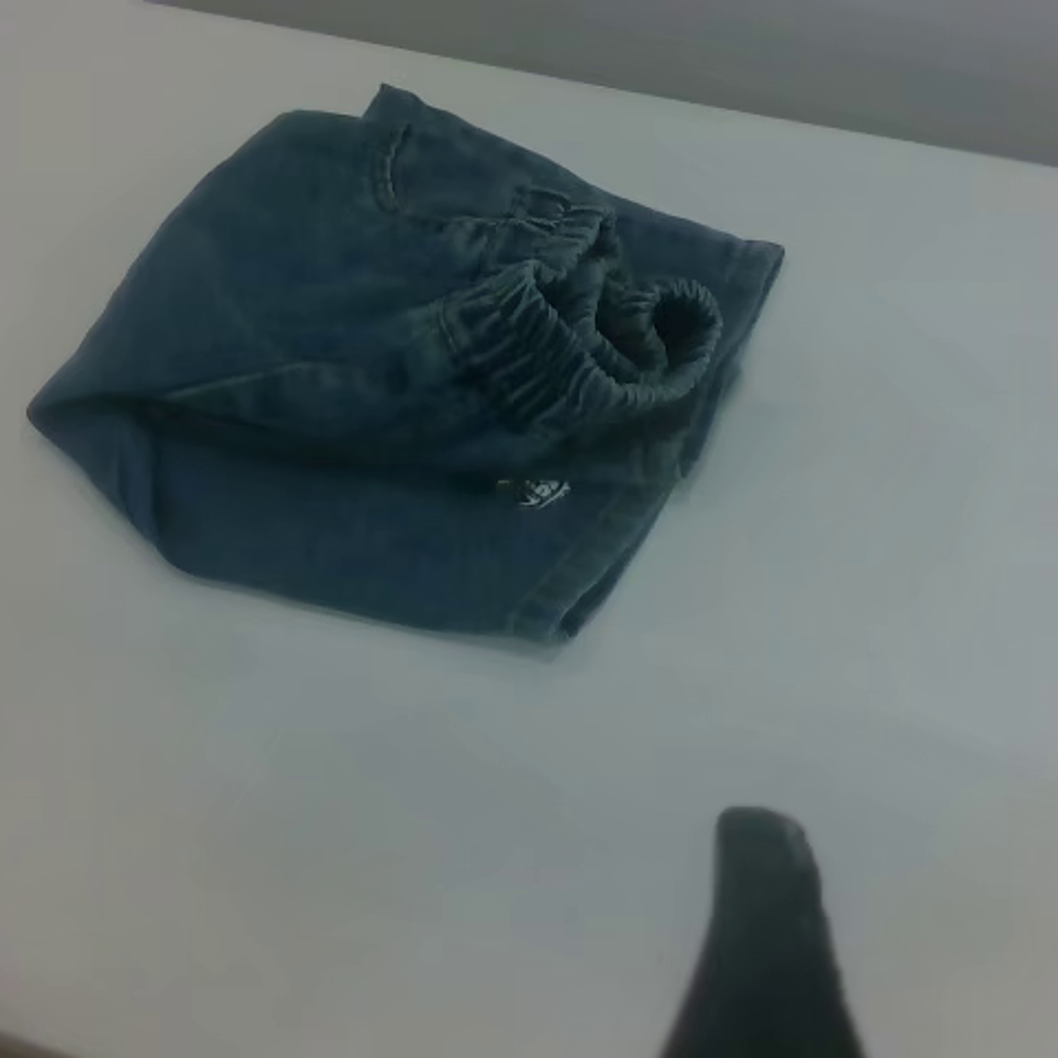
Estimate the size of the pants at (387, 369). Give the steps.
True size ≈ 25.7 cm
Edges: (133, 264), (674, 489)
Size in pixels = √((674 - 133)² + (489 - 264)²) = 586 px
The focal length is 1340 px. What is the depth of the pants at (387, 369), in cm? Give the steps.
Distance = focal length × true size / size in pixels = 1340 × 25.7 / 586 = 58.8 cm
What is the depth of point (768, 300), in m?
0.651
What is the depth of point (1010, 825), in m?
0.486
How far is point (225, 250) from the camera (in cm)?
59.7
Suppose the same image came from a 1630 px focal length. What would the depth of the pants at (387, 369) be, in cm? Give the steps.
Distance = focal length × true size / size in pixels = 1630 × 25.7 / 586 = 71.5 cm
